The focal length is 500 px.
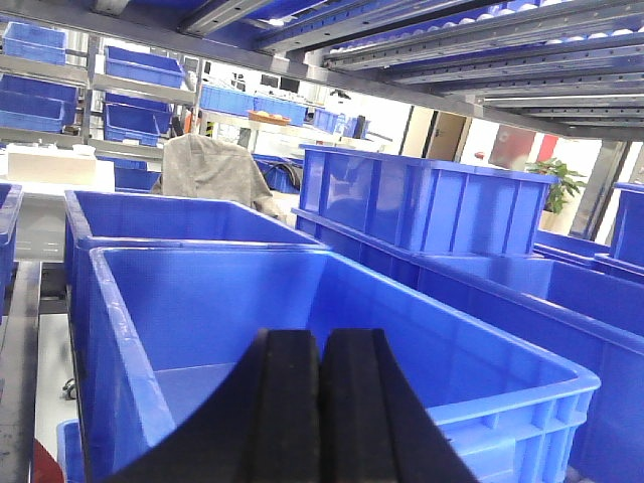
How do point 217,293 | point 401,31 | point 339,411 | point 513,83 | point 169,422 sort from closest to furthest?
1. point 339,411
2. point 169,422
3. point 217,293
4. point 401,31
5. point 513,83

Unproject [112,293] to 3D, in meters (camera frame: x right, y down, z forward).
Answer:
(-0.168, 0.062, 0.419)

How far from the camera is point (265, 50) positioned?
107.0 cm

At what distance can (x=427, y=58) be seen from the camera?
1023 millimetres

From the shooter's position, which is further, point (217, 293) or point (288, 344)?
point (217, 293)

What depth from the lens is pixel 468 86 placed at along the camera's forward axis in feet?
3.980

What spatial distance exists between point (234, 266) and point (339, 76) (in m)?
0.685

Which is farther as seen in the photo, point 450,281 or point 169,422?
point 450,281

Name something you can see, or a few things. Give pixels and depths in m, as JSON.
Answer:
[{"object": "open blue crate", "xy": [181, 301], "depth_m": 0.642}]

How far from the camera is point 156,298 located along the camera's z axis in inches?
24.57

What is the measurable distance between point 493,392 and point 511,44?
1.907 feet

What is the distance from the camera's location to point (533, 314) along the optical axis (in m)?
0.626

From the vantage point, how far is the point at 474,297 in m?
0.709

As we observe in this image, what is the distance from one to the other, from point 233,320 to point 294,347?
0.597 m

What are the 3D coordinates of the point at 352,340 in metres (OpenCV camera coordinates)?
(0.009, 0.027, 0.112)

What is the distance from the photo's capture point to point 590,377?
1.241ft

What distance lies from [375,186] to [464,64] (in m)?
0.323

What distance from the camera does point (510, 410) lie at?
336 mm
